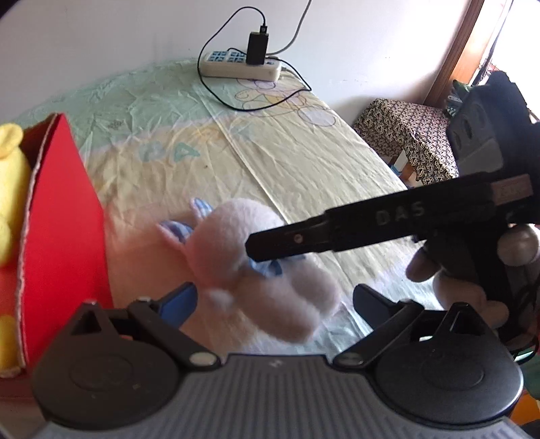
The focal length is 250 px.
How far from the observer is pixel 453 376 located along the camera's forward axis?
1.74 inches

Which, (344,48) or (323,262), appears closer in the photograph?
(323,262)

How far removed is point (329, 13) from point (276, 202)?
0.640 meters

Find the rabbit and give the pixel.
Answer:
(225, 242)

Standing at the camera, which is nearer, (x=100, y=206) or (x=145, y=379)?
(x=145, y=379)

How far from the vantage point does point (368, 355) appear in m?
0.062

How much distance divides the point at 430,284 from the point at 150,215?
1.032ft

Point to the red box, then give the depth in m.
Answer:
(64, 216), 0.124 m

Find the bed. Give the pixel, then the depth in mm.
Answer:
(303, 158), 329 mm

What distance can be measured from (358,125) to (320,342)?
951 mm

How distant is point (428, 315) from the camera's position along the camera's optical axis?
0.274ft

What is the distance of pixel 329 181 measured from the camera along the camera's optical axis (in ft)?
1.022

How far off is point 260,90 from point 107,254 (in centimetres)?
38.6

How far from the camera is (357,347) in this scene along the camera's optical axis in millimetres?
66

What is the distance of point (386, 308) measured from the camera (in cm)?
9.8

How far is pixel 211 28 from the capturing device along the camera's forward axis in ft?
1.422

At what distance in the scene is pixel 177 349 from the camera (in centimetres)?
6.4

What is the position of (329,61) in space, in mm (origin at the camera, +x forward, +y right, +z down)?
(666, 161, -519)

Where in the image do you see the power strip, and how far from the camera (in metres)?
(241, 66), 0.425 metres

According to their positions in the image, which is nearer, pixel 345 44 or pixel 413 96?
pixel 345 44

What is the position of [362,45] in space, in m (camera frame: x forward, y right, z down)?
(0.648, 0.281, -0.600)
